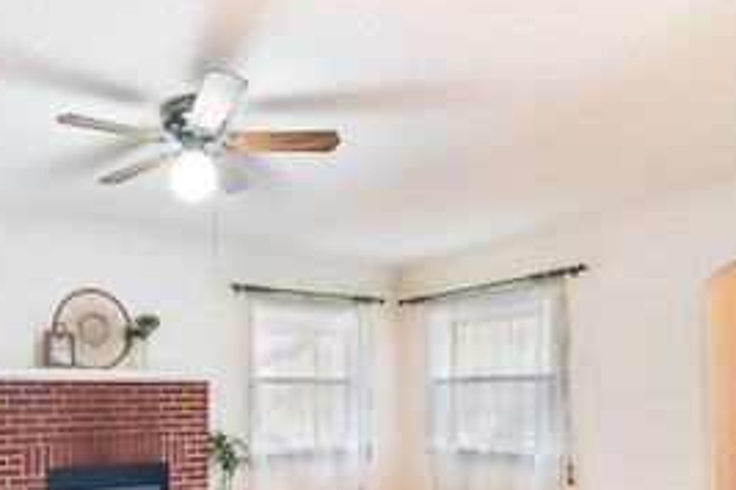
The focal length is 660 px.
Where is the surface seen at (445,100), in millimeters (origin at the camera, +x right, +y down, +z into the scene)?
(266, -586, 3266)

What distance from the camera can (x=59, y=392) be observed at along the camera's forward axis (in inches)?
160

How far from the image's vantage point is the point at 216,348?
5.33 metres

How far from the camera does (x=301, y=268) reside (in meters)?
6.09

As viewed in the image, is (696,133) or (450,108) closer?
(450,108)

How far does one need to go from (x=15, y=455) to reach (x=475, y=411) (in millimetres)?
3839

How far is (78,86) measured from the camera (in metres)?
2.67

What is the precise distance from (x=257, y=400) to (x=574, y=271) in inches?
101

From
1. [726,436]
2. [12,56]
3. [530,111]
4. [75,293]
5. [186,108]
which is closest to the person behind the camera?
[12,56]

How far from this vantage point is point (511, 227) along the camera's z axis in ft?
18.4

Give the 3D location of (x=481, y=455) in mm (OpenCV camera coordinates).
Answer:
(903, 1830, 5887)

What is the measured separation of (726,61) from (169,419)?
3593 millimetres

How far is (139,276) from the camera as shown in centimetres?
492

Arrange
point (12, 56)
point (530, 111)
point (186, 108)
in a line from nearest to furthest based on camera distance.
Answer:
point (12, 56), point (186, 108), point (530, 111)

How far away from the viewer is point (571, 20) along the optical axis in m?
2.77

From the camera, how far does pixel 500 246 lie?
6.14 m

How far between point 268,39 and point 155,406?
294cm

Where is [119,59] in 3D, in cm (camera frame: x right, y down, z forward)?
(-95, -70, 252)

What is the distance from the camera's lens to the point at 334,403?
5978 millimetres

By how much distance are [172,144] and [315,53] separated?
0.89 metres

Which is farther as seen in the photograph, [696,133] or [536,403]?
[536,403]

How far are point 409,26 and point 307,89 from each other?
53cm

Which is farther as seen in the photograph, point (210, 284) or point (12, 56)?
point (210, 284)
